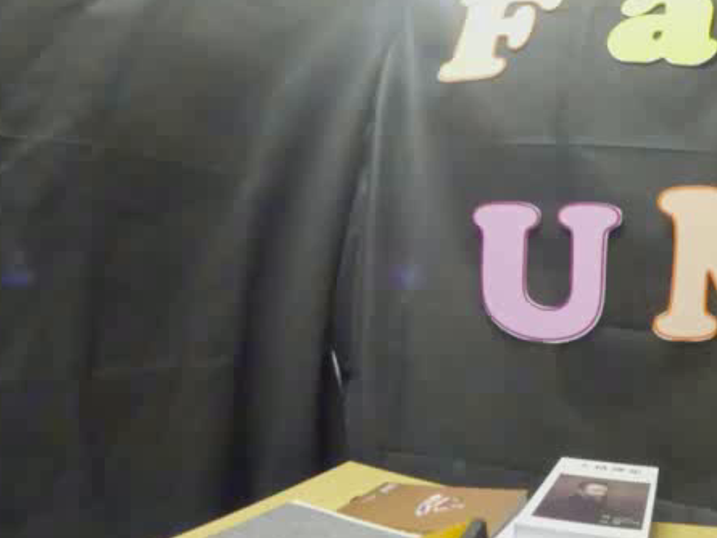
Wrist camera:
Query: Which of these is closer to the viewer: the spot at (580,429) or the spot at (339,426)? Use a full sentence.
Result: Of the two, the spot at (580,429) and the spot at (339,426), the one nearest the camera is the spot at (580,429).
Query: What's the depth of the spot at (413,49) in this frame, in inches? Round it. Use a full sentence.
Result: The camera is separated from the spot at (413,49) by 49 in.
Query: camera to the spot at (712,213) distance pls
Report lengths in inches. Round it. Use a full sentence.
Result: The camera sees the spot at (712,213) at a depth of 30 in.
